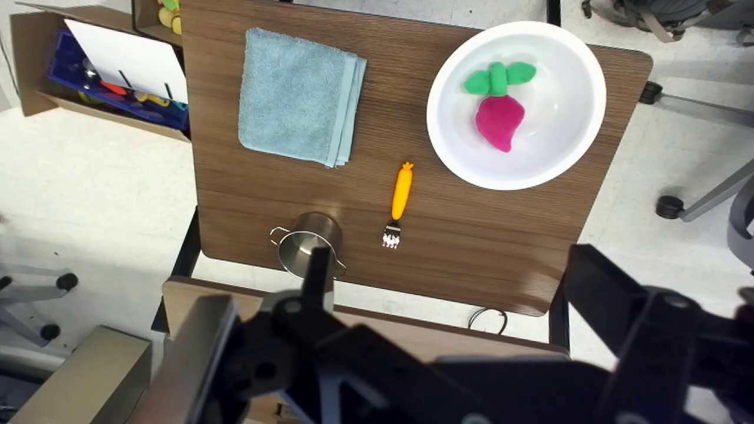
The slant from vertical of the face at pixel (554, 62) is 42°.
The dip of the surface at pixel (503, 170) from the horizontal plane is 55°.
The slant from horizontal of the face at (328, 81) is 8°.
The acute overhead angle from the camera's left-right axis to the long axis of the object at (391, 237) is 79°.
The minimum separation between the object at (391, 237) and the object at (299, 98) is 7.9 cm.
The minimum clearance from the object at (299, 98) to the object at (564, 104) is 9.2 cm.
